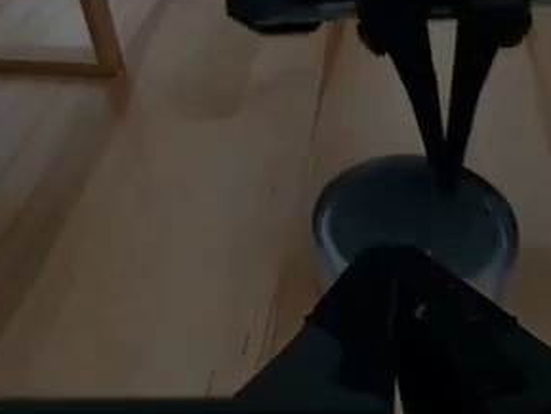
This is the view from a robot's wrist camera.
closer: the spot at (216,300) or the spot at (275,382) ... spot at (275,382)
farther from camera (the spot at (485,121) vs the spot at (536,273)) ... spot at (485,121)
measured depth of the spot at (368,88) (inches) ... 15.1
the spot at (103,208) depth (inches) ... 12.7
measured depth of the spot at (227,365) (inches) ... 10.0
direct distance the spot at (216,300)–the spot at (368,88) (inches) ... 7.0
